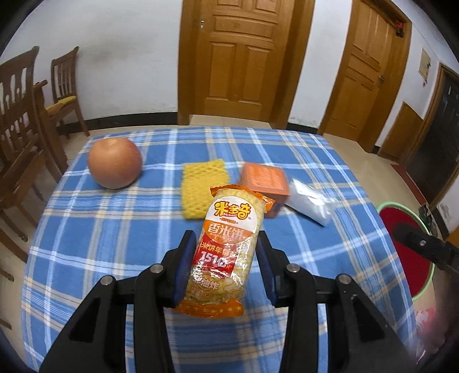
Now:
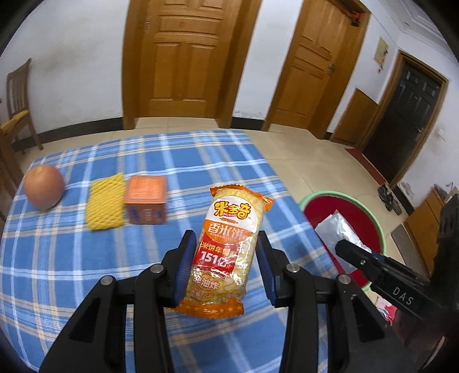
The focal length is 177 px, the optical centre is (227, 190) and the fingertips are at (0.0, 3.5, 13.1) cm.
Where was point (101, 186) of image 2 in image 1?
[197, 171]
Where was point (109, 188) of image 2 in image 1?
[208, 174]
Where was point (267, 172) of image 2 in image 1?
[352, 178]
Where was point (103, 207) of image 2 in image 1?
[205, 194]
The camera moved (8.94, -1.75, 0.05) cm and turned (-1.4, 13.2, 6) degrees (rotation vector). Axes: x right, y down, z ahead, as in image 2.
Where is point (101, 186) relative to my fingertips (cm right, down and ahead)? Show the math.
In image 1: (197, 171)
Lens distortion: too large to triangulate
Estimated depth ~ 20.3 cm
Right of the camera ~ -17.8 cm
Down from the camera ~ -0.5 cm
From the fingertips = (right, down, depth) - fingertips = (-17.8, -0.5, 20.3) - (0.0, 3.5, 13.1) = (-17.8, -4.0, 7.2) cm
Is that point where the fingertips would close? no
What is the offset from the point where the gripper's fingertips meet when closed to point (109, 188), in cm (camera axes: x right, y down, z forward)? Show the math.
In image 1: (208, 174)
Lens distortion: too large to triangulate
Estimated depth ~ 20.6 cm
Right of the camera ~ -16.5 cm
Down from the camera ~ -0.2 cm
From the fingertips = (right, down, depth) - fingertips = (-16.5, -0.2, 20.6) - (0.0, 3.5, 13.1) = (-16.5, -3.7, 7.5) cm
Is that point where the fingertips would close? no
